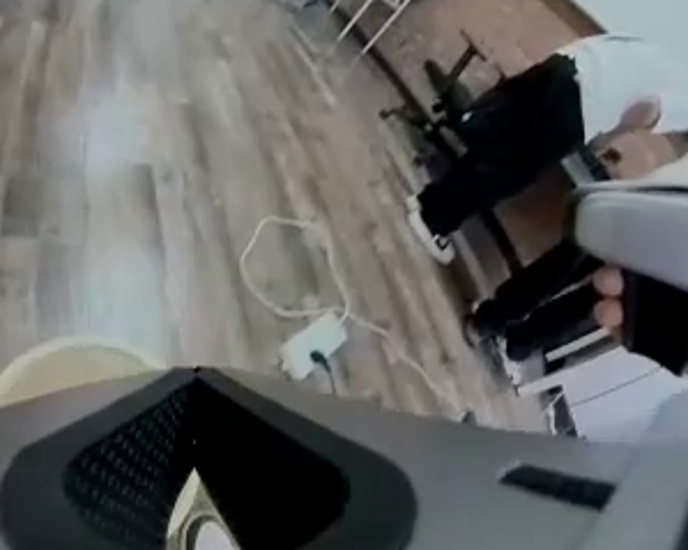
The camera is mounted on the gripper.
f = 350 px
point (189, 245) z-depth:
79.6cm
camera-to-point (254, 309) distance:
87.2cm
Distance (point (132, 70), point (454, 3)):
273.6cm
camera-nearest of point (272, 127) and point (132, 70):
point (132, 70)
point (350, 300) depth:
117.0cm
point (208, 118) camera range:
103.8cm
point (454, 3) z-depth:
245.3cm
